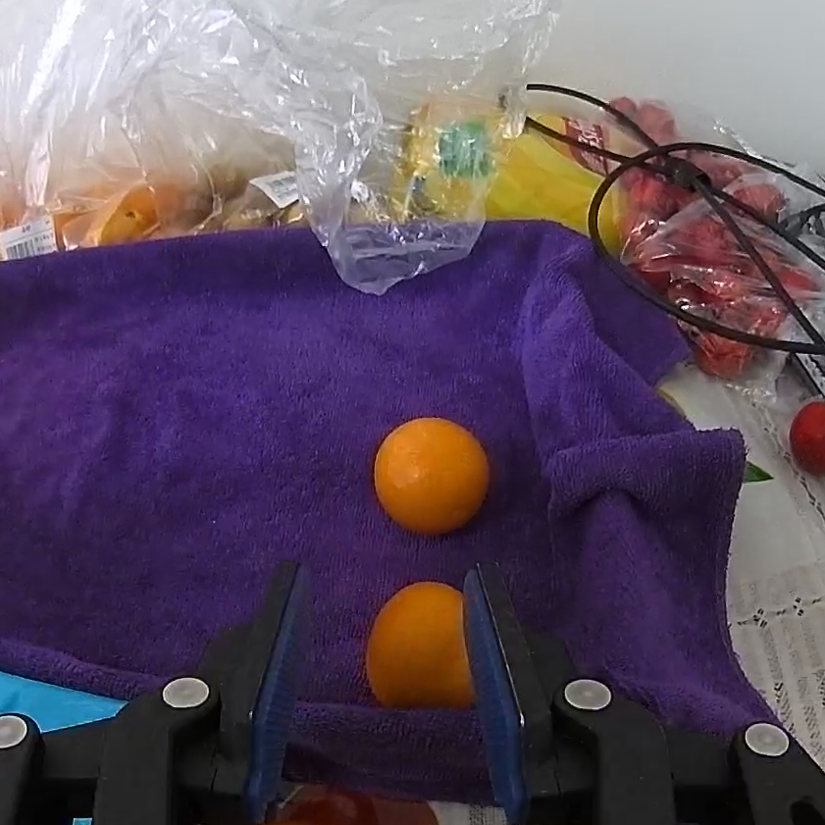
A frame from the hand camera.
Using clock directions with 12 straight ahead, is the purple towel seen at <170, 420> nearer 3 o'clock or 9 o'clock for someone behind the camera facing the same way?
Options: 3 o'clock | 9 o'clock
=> 9 o'clock
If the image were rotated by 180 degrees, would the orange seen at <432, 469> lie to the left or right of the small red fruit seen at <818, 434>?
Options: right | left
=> right
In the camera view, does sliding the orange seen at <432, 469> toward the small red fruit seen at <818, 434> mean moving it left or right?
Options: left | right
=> right
